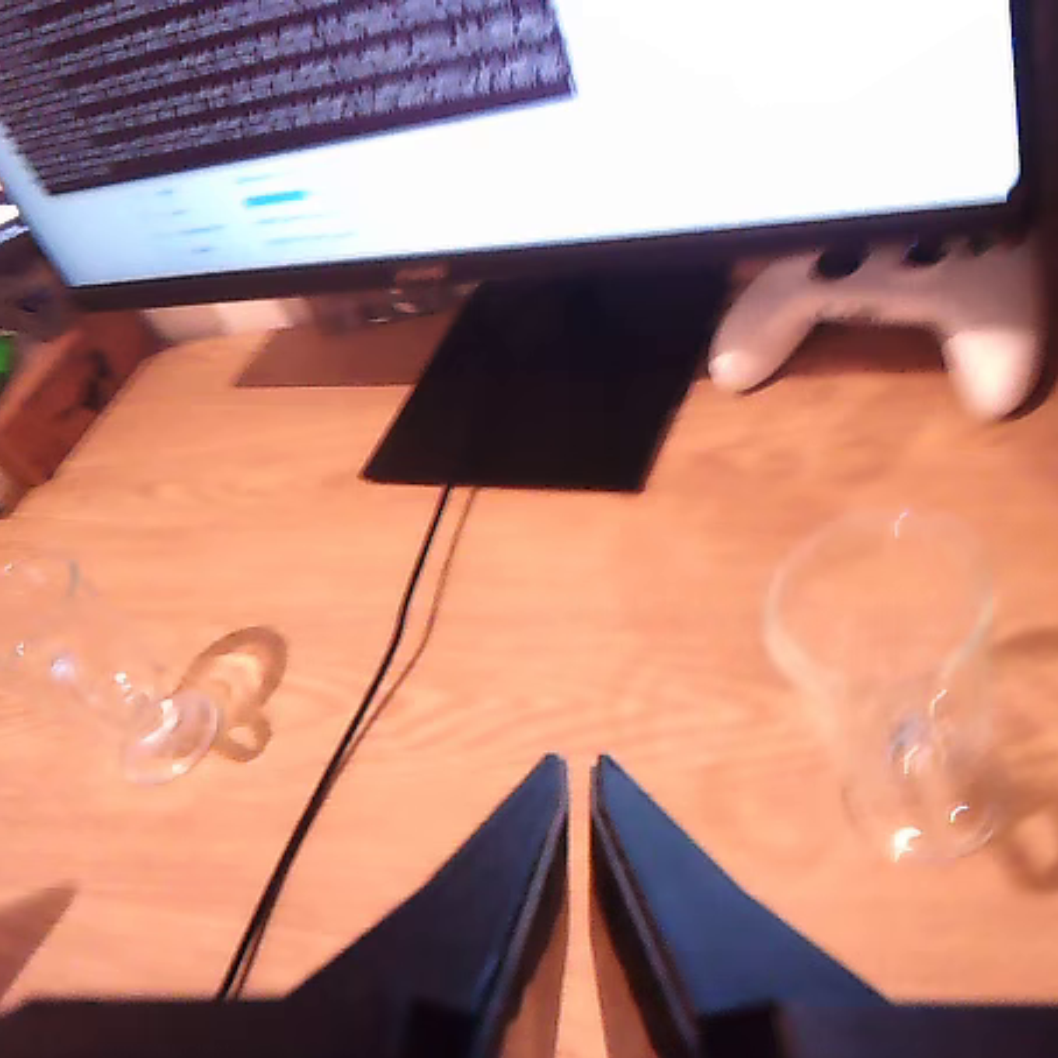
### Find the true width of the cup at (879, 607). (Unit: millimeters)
Maybe 71 millimeters.

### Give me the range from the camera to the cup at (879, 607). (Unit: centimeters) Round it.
44 centimeters, roughly.

